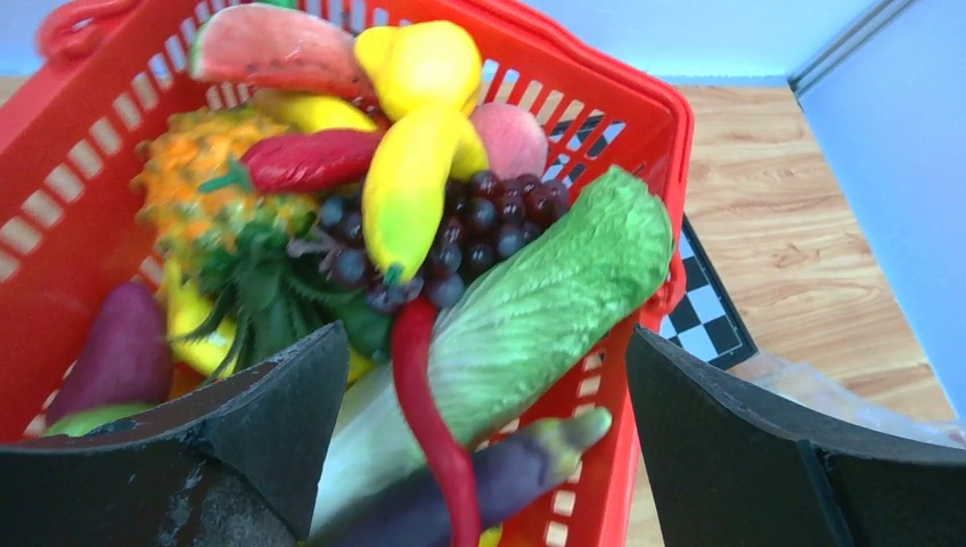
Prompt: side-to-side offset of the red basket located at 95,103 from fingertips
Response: Left by 7.6 inches

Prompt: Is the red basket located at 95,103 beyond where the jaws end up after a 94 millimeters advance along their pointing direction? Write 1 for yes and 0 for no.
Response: 1

